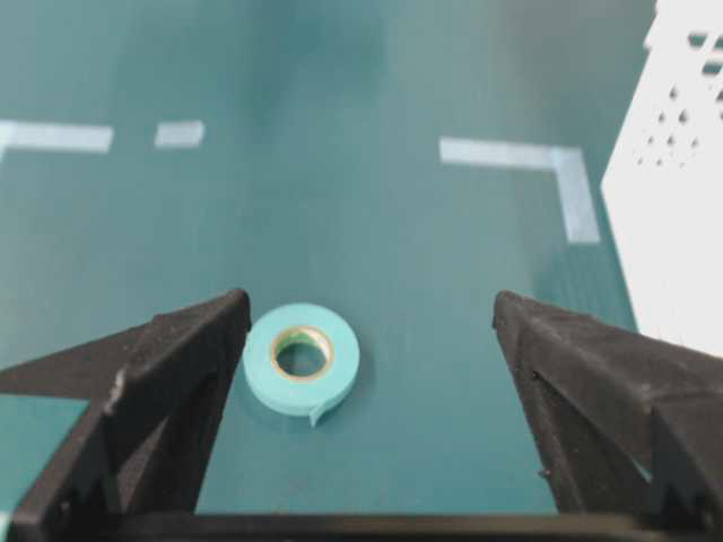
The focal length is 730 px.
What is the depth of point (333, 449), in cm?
32.5
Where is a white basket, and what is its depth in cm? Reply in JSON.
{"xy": [663, 177], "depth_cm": 42.9}
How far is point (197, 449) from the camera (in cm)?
12.3
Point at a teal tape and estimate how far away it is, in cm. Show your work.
Pixel: (312, 395)
Endpoints: (275, 410), (326, 309)
Size in pixels = √((326 - 275)² + (410 - 309)²) = 113 px
Real size ≈ 5.5 cm
Distance = focal length · real size / size in pixels = 730 · 5.5 / 113 = 35.5 cm
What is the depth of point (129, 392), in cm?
9.2
